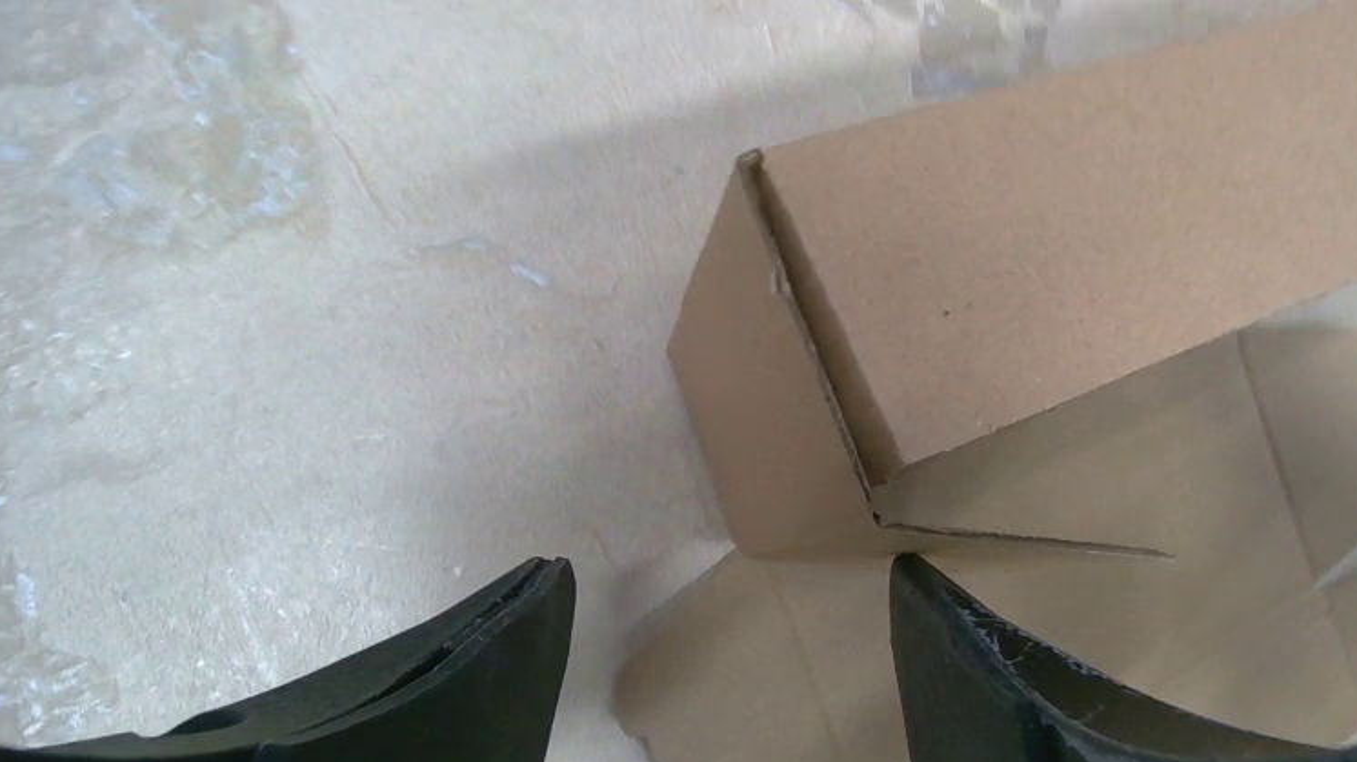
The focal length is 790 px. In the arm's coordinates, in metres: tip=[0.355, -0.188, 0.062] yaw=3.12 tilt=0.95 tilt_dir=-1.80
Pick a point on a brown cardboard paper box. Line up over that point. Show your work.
Brown cardboard paper box: pixel (1026, 350)
Where the gripper would land: (681, 562)
Offset right in the image: about 0.029 m
Offset up in the image: about 0.034 m
Image right, in the arm's axes = (cos(yaw), sin(yaw)) = (cos(3.12), sin(3.12)) = (-1.000, 0.022)
Image up, in the arm's axes = (-sin(yaw), cos(yaw)) = (-0.022, -1.000)
Move = offset right * image right + offset up * image up = 0.029 * (-1.000, 0.022) + 0.034 * (-0.022, -1.000) = (-0.030, -0.033) m
New position = tip + move = (0.355, -0.188) + (-0.030, -0.033) = (0.325, -0.221) m
Length of the move = sqrt((-0.030)^2 + (-0.033)^2) = 0.045 m
Lined up to begin with (within 0.02 m)? 0.045 >= 0.02, so no
